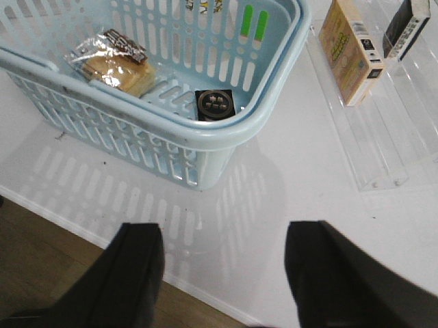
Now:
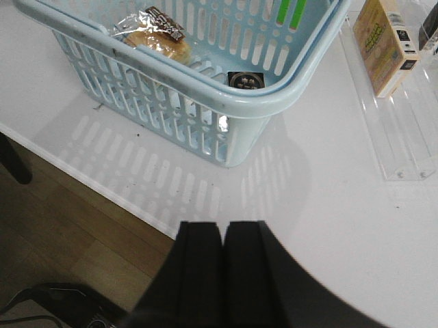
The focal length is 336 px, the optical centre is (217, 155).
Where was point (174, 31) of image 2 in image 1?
[135, 52]
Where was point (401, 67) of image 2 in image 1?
[368, 76]
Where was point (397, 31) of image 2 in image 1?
[362, 40]
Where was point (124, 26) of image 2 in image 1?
[82, 51]
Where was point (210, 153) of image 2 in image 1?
[181, 177]
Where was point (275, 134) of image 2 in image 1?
[247, 151]
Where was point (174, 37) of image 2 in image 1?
[136, 59]
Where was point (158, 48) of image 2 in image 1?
[120, 71]
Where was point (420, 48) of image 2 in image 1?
[385, 56]
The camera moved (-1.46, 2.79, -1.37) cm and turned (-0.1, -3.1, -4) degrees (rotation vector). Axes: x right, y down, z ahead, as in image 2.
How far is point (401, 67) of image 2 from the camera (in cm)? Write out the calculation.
Match in image 1: (368, 76)
Lens distortion: small
Without the rotation = (368, 76) rotated by (0.1, 3.1, 4) degrees = (396, 85)
Shift in y = 85 − 67 = 18 px
Pixels from centre = 85 − 155 = -70 px
Depth = (focal length × move down − pixels from centre × move ahead) ÷ shift = (336 × 2.79 − (-70) × (-1.37)) ÷ 18 = (937.44 − 95.9) ÷ 18 = 841.54 ÷ 18 = 46.8 cm
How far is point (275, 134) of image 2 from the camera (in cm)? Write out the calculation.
Match in image 1: (247, 151)
Lens distortion: small
Without the rotation = (247, 151) rotated by (0.1, 3.1, 4) degrees = (266, 153)
Shift in y = 153 − 134 = 19 px
Pixels from centre = 153 − 155 = -2 px
Depth = (focal length × move down − pixels from centre × move ahead) ÷ shift = (336 × 2.79 − (-2) × (-1.37)) ÷ 19 = (937.44 − 2.74) ÷ 19 = 934.7 ÷ 19 = 49.2 cm
